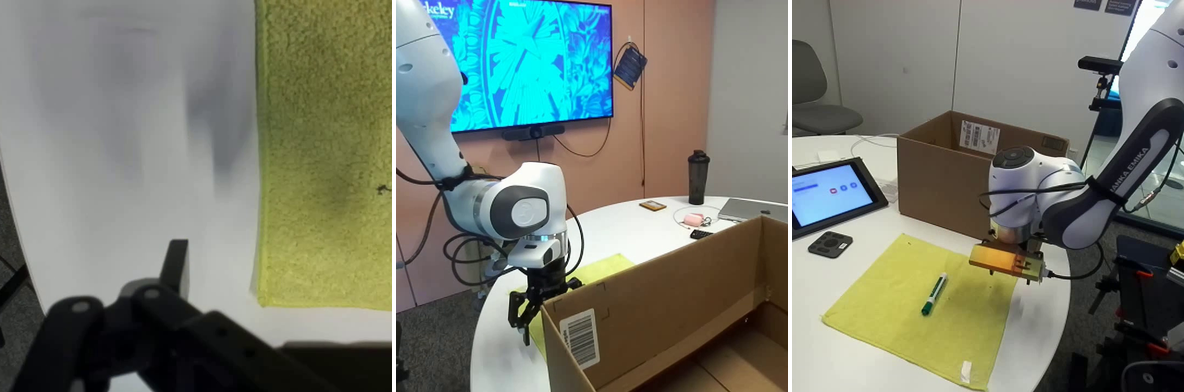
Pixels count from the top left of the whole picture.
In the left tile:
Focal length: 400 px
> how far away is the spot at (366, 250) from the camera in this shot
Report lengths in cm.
20.7 cm
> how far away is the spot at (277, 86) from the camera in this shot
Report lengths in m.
0.174 m
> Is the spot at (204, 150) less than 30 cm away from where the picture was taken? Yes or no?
Yes
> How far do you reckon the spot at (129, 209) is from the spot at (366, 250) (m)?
0.131 m
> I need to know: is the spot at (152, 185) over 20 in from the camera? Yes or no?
No
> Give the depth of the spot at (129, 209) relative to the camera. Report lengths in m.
0.225 m
